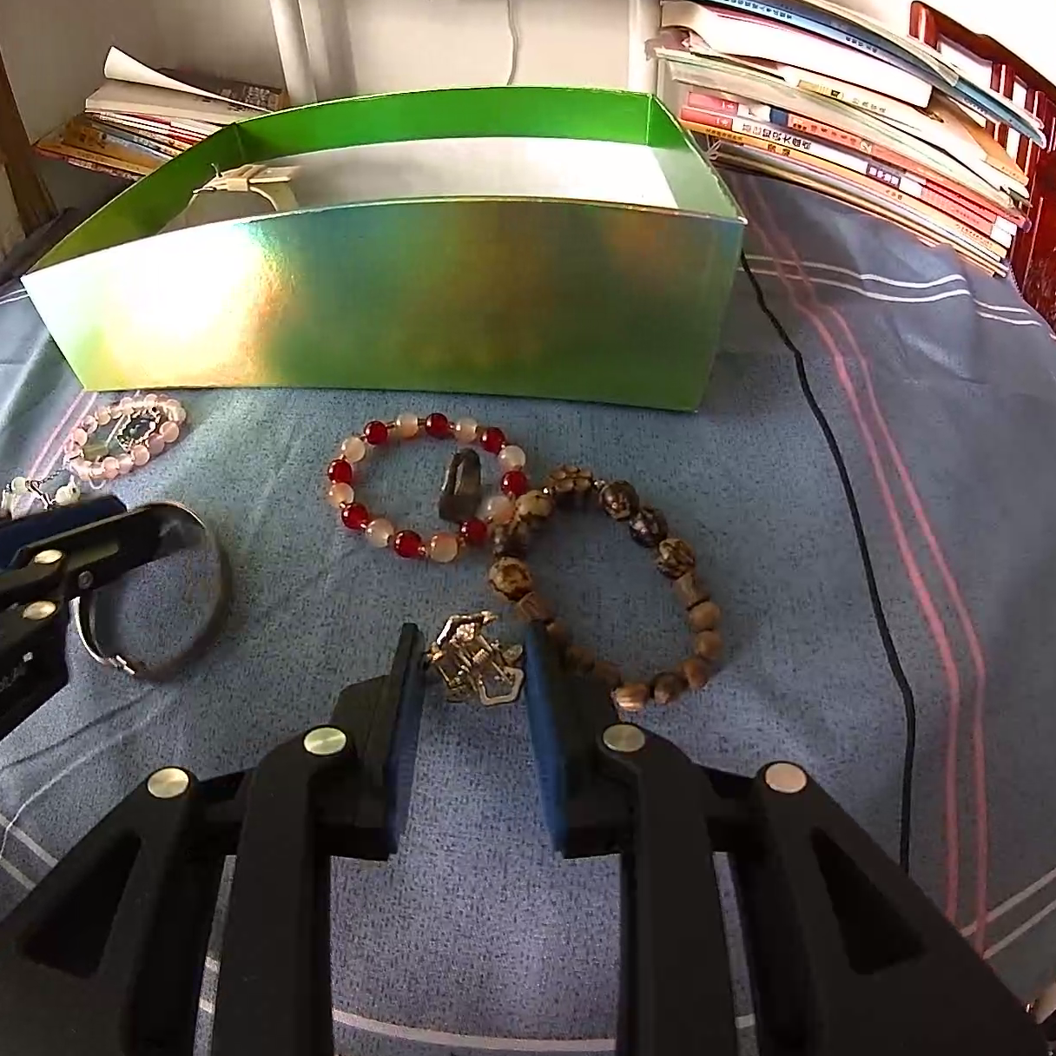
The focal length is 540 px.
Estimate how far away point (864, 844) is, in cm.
4.6
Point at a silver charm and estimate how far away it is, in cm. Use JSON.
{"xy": [472, 665], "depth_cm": 11.7}
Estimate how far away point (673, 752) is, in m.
0.071
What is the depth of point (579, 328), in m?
0.150
